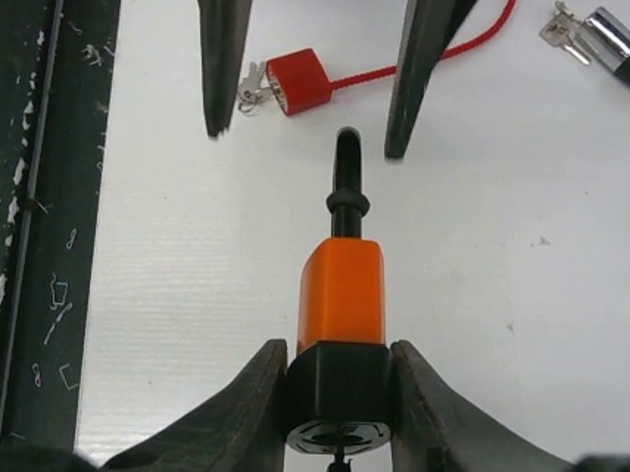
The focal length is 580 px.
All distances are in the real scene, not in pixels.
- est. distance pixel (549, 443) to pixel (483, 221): 13.5 cm
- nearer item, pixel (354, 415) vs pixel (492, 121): pixel (354, 415)
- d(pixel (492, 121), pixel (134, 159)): 22.6 cm
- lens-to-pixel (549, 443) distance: 30.5 cm
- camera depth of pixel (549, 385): 31.6 cm
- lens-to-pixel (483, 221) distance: 35.2 cm
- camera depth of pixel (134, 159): 34.7 cm
